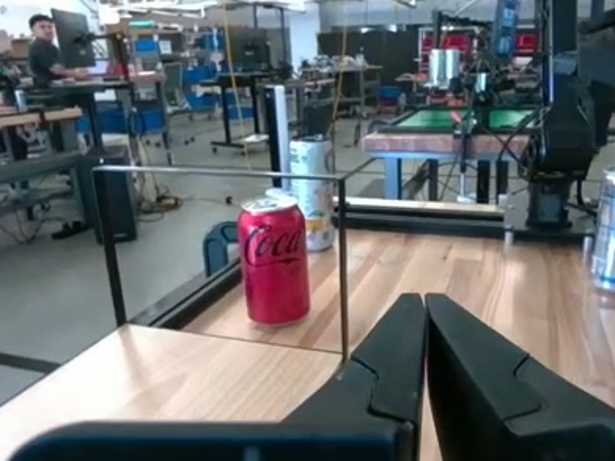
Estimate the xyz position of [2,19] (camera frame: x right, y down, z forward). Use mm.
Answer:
(-2563, -1796, 4703)

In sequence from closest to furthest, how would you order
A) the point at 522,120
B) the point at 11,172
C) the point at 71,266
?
the point at 522,120, the point at 71,266, the point at 11,172

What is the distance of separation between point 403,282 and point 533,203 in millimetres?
254

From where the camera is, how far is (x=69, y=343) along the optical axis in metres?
2.376

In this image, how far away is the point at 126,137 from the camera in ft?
15.860

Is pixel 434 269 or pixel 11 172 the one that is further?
pixel 11 172

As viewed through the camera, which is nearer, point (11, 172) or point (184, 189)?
point (11, 172)

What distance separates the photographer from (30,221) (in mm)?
4115

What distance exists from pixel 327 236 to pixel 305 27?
465.4cm

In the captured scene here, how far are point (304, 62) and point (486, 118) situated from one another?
3375 millimetres

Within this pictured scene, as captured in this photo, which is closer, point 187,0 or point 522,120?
point 522,120

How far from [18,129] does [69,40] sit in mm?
828

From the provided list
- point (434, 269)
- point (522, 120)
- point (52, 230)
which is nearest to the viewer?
point (434, 269)

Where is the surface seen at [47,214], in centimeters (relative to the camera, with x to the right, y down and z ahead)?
(-192.1, -11.9, 411.7)

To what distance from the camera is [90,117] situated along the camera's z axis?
3955mm

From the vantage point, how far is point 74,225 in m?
3.842

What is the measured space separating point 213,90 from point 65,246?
8.147 feet

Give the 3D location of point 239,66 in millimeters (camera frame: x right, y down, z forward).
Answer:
(-633, -1586, 5066)

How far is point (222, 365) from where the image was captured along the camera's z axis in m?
0.381

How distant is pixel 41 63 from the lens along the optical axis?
12.776 feet

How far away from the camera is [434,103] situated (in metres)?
2.426

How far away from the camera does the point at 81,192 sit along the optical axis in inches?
146.17

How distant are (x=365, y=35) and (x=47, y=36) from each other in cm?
257.6
